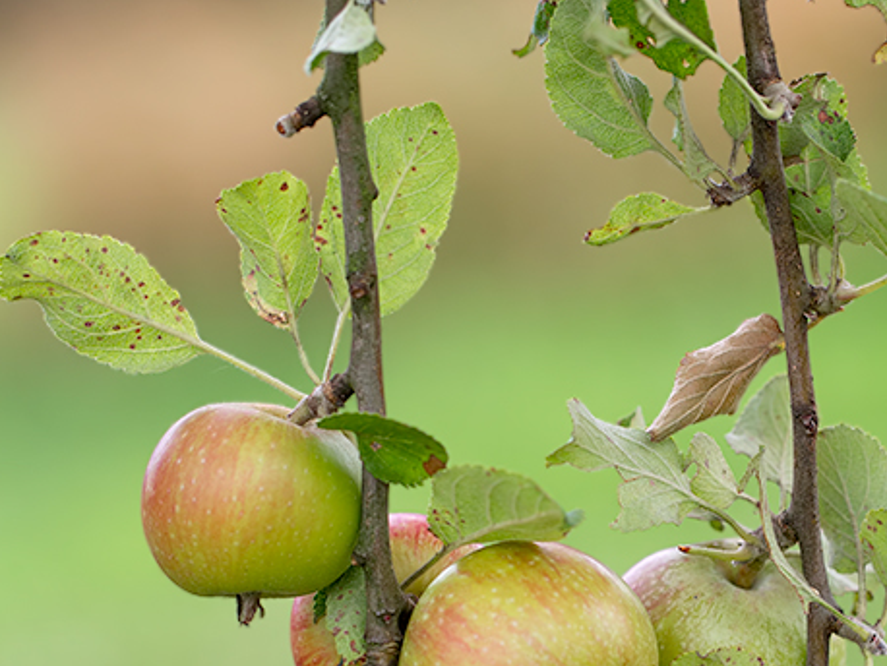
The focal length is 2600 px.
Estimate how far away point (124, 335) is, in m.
0.686
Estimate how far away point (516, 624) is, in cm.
63.4
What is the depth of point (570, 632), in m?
0.638
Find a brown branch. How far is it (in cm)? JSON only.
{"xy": [363, 330], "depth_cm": 62.3}
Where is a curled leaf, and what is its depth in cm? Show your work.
Location: (717, 376)
Edges: (651, 436), (775, 322)
Apparent size = √((775 - 651)² + (436 - 322)²) = 168 px
Physical size ≈ 4.5 cm
Distance from the camera = focal length × physical size / apparent size = 2600 × 4.5 / 168 = 69.6 cm
